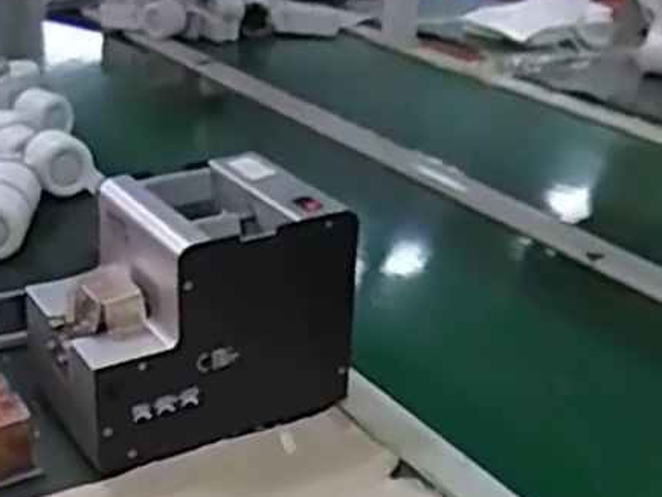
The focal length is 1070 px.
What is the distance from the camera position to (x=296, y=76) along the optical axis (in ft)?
5.614

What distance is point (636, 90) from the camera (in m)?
1.519

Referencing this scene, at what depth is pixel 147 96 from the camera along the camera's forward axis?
1.751 m

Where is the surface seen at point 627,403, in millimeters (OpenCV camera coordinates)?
(457, 244, 1731)

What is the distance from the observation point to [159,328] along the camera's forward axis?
638mm

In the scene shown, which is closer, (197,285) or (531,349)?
(197,285)

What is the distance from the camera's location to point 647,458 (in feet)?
5.685

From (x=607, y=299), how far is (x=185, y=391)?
1183 millimetres

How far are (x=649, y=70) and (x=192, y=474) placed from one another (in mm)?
1054

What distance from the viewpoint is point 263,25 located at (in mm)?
1605

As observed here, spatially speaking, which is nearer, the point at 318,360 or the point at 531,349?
the point at 318,360

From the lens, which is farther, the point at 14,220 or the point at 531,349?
the point at 531,349

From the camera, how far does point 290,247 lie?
25.00 inches

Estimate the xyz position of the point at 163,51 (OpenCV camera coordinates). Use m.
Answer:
(-0.244, -0.286, 1.554)

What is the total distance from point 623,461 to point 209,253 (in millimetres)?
1321

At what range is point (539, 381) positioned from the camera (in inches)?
71.93

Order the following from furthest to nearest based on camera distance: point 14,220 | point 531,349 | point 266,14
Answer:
point 531,349
point 266,14
point 14,220

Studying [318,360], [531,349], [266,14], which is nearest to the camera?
[318,360]

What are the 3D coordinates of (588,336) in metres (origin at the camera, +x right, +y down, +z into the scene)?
(0.399, 0.140, 1.745)

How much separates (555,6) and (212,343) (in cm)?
113.9

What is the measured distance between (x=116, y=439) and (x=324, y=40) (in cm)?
110.9

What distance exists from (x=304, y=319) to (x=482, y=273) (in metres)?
1.212

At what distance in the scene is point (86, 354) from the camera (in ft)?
2.040
